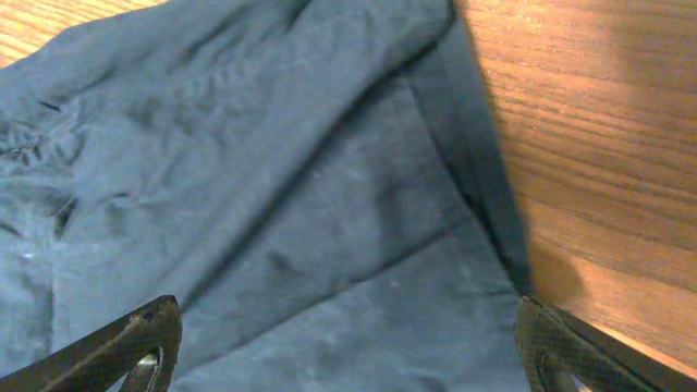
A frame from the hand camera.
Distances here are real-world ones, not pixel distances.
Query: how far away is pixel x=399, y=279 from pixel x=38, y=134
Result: Around 11 inches
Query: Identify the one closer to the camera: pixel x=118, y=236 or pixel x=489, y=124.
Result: Pixel x=489, y=124
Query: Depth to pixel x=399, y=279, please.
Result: Around 7 inches
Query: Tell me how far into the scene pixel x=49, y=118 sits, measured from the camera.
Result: Around 11 inches
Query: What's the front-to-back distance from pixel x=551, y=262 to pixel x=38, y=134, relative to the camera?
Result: Around 4 inches
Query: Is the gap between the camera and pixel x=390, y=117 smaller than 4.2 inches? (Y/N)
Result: N
